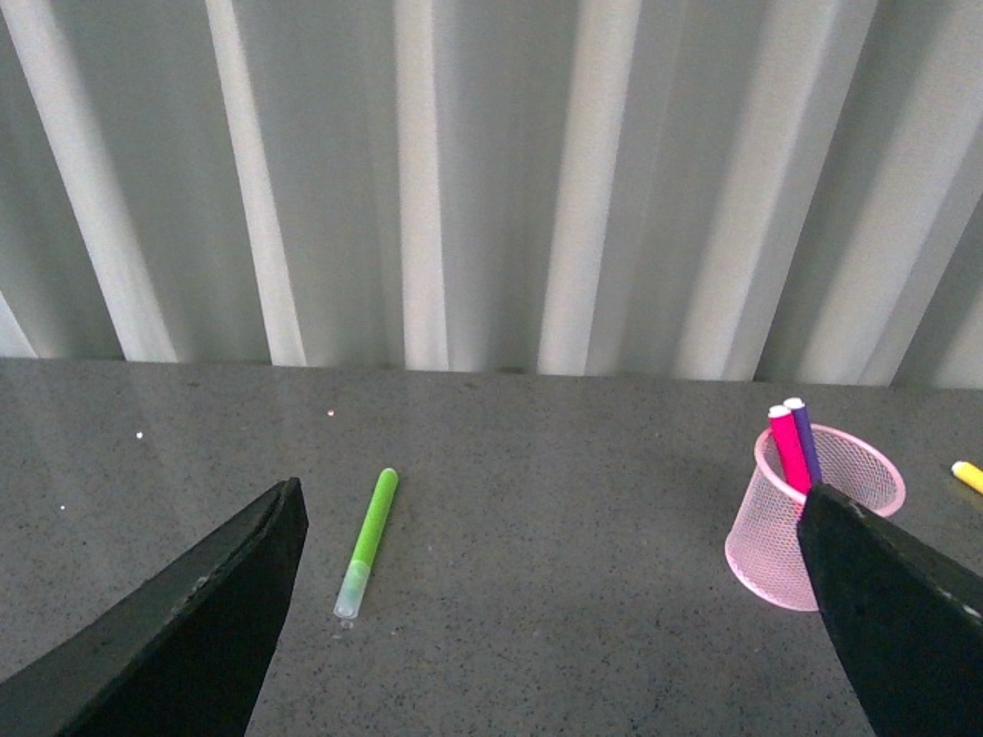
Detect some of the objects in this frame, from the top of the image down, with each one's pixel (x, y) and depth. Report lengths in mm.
purple marker: [796, 406], 395 mm
pink marker: [794, 467], 390 mm
yellow marker: [969, 473], 544 mm
pink mesh cup: [762, 550], 419 mm
green marker: [357, 576], 416 mm

